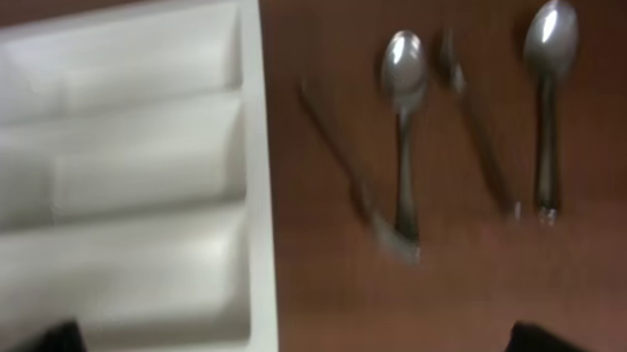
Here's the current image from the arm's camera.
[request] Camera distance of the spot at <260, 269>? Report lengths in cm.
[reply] about 29.6 centimetres
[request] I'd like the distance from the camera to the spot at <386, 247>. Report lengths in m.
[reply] about 0.347 metres
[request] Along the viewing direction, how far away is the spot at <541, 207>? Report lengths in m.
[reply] about 0.346 metres
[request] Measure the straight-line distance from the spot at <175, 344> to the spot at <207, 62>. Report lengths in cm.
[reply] about 27.4 centimetres
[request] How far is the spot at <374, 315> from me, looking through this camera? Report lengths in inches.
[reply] about 12.9 inches
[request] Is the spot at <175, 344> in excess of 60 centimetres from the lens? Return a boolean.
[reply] false
